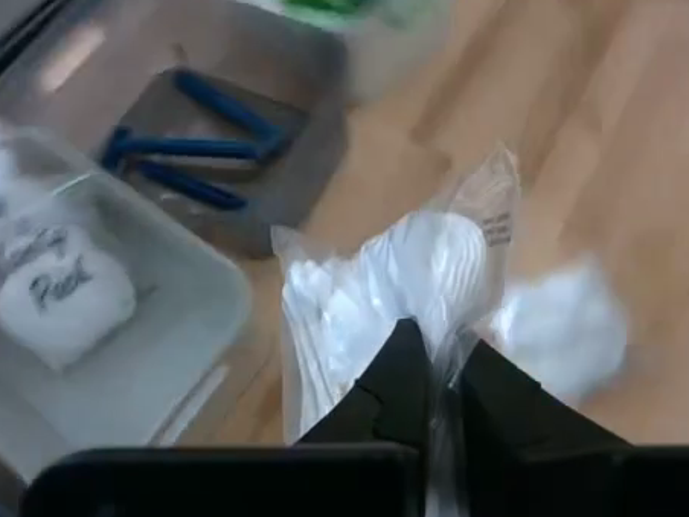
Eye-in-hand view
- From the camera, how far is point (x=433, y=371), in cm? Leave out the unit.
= 9
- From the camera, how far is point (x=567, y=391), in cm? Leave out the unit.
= 25
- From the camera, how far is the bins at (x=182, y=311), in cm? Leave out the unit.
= 33
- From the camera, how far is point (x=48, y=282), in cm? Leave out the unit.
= 31
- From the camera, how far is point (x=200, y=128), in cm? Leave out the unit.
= 39
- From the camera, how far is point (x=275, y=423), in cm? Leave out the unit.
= 29
